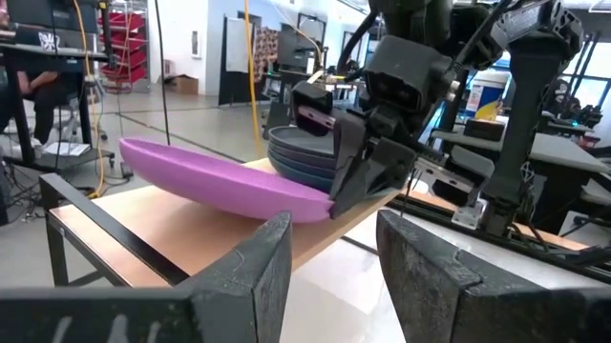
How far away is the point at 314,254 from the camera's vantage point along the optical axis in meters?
0.281

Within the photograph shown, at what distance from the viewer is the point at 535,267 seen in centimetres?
56.8

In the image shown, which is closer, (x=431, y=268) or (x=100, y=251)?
(x=431, y=268)

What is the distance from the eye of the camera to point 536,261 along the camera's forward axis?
58.7 centimetres

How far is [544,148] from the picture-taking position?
963mm

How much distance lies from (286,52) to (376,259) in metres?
3.929

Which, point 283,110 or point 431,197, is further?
point 283,110

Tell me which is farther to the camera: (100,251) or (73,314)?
(100,251)

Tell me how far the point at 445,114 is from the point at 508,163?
0.476 m

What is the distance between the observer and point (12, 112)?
6.956ft

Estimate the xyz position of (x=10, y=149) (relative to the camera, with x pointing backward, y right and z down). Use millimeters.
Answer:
(-2363, -2295, -198)

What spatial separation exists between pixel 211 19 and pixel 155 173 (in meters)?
6.209

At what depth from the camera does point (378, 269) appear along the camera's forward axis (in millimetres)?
508

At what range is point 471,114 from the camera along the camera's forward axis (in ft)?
3.707

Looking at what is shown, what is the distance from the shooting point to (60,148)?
2502 mm

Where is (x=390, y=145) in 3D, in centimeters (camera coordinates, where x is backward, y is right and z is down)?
(-25.6, 6.9, -2.4)

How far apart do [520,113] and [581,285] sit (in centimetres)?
31.5

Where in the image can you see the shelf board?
(144,229)
